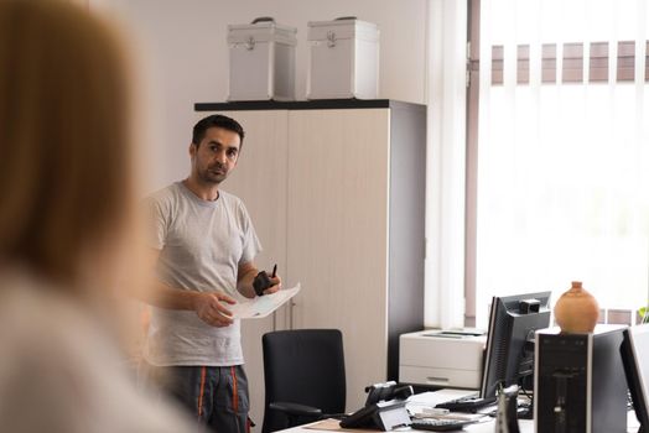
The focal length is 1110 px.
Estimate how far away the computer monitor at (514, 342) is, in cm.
376.8
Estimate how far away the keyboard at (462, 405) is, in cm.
399.4
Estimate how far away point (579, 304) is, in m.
3.314
